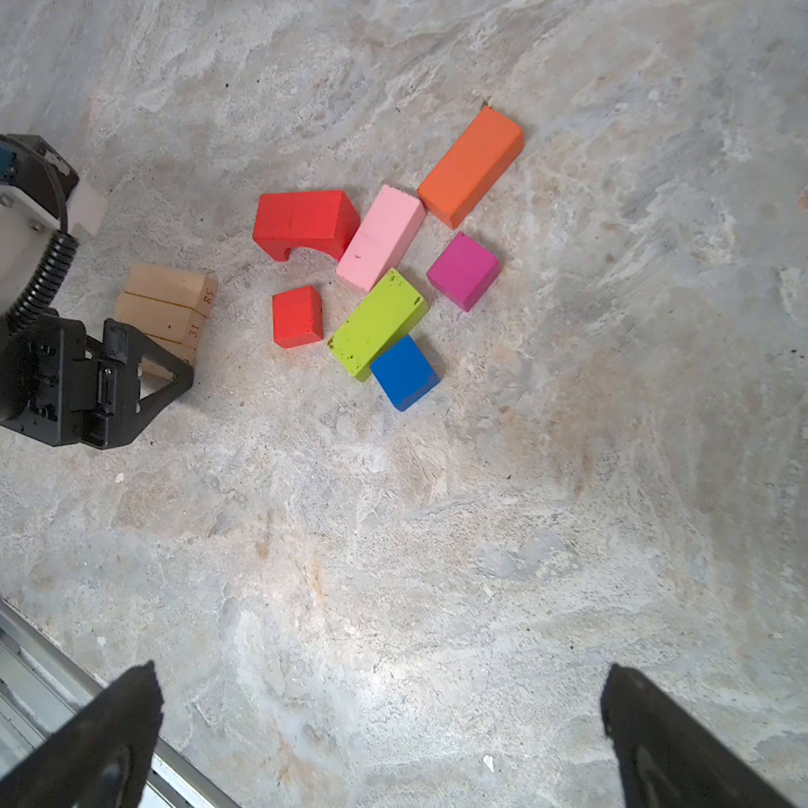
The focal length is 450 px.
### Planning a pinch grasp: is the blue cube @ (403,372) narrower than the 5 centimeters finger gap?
Yes

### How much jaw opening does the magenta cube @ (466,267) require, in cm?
Probably around 3.3 centimeters.

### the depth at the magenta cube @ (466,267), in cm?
I'd say 26.0 centimeters.

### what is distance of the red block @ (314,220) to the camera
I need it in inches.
Depth: 11.2 inches.

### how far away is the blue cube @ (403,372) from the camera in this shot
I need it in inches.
10.4 inches.

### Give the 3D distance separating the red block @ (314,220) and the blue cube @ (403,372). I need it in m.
My estimate is 0.109 meters.

